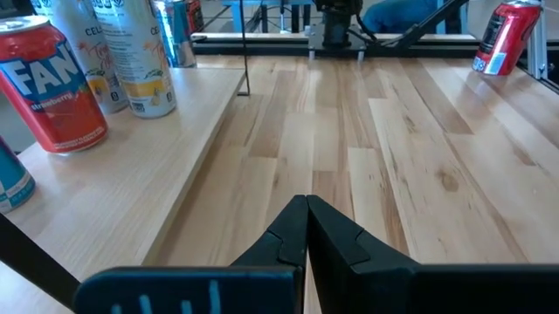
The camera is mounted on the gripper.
Q: Can you tell me whether point (244,226) or point (449,78) is closer to the camera?
A: point (244,226)
Q: Can you tell me whether point (238,51) or point (167,23) is closer to the camera?
A: point (167,23)
Q: Can you tell me whether point (357,123) or point (137,194) is closer to the camera?
A: point (137,194)
Q: what depth is point (534,153) at
Give it in inches.
A: approx. 13.8 inches
Q: How far off is point (534,153) from point (167,23) in inches?
A: approx. 23.9 inches
